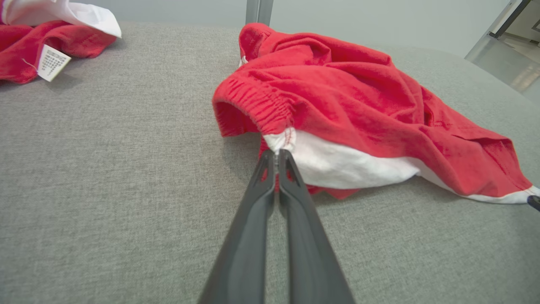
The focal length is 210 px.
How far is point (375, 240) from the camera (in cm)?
13.6
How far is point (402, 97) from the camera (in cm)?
16.2
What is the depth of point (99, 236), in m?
0.107
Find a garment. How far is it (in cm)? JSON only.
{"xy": [317, 92], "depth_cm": 11.4}
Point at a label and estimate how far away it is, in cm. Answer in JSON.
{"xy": [55, 59], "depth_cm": 15.8}
